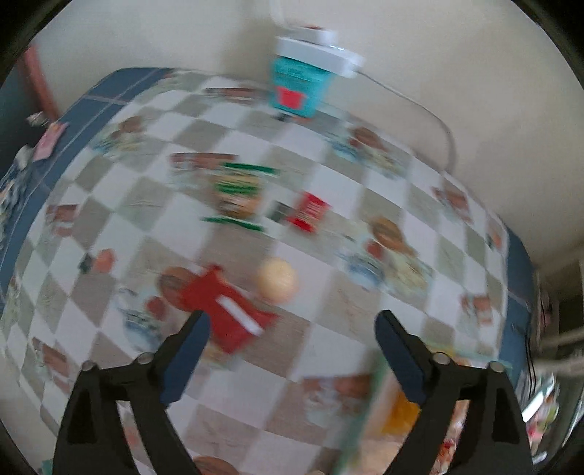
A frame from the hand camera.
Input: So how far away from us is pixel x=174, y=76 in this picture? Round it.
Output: Somewhere near 31 cm.
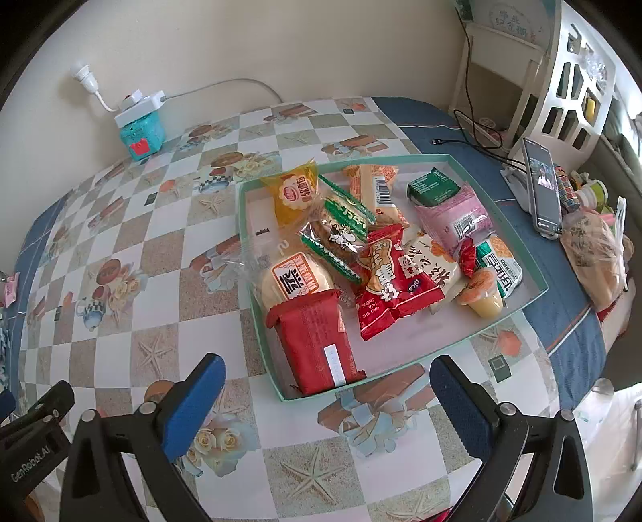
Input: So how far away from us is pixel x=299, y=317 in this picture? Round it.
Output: Somewhere near 15 cm.
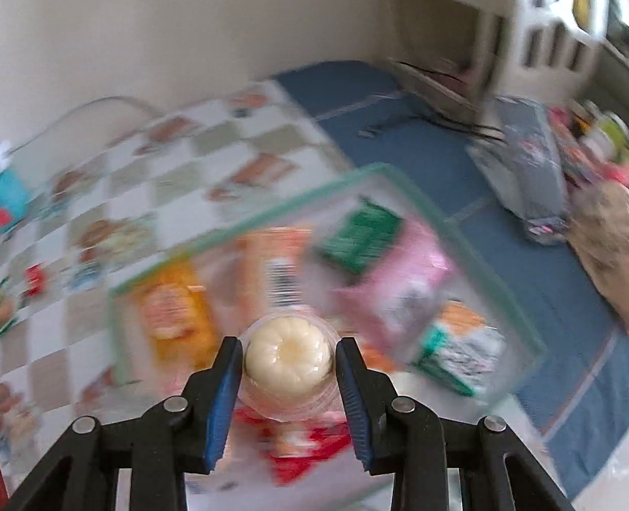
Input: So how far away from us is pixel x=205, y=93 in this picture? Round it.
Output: Somewhere near 45 cm.
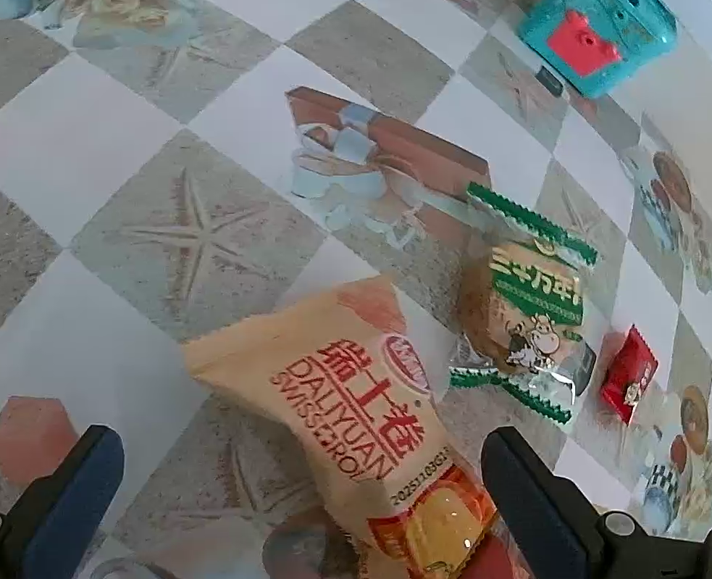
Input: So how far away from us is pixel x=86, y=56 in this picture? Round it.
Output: Somewhere near 14 cm.
